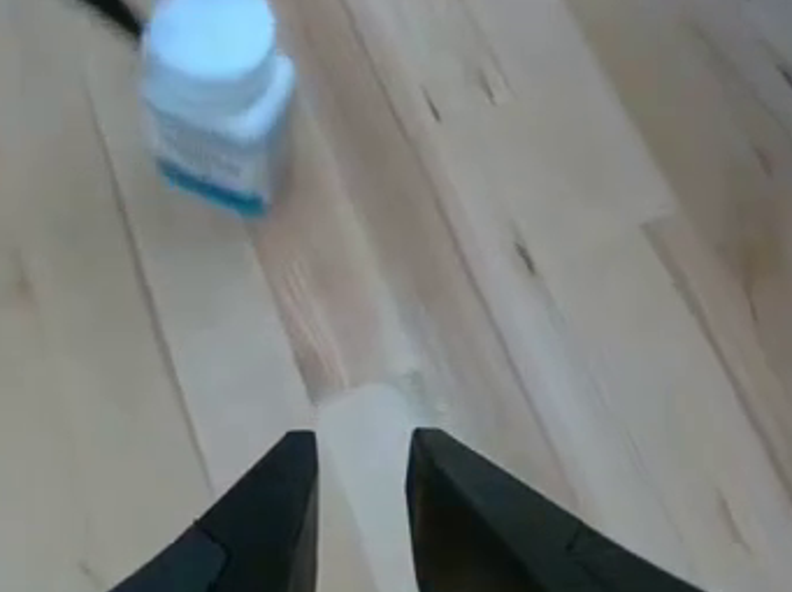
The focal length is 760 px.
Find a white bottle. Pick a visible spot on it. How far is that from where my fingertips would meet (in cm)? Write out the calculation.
Where the fingertips would meet: pixel (371, 466), depth ≈ 10.9 cm
White bottle: pixel (221, 75), depth ≈ 23.2 cm
Forward = object depth - fingertip depth = 23.2 - 10.9 = 12.3 cm
Right of the fingertips ≈ -3.4 cm
Down from the fingertips ≈ -9.9 cm
Straight-line distance = √(forward² + right² + down²) = √(12.3² + (-3.4)² + (-9.9)²) = 16.2 cm
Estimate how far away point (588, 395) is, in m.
0.285
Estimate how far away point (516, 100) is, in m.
0.327
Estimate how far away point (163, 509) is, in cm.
26.6
